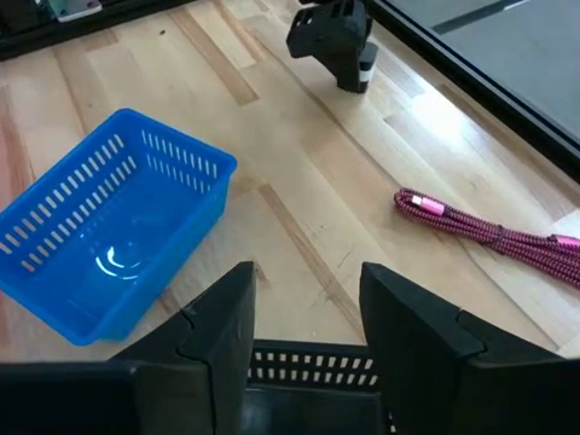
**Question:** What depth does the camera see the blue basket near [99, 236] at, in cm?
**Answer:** 30.6 cm

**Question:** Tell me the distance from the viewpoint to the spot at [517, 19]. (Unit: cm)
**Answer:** 197.6 cm

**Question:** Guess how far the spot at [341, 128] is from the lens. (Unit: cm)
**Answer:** 37.3 cm

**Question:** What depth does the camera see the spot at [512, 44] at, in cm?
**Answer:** 187.5 cm

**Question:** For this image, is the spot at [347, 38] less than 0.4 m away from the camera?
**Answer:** yes

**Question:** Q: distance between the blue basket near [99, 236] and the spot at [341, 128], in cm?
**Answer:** 23.2 cm

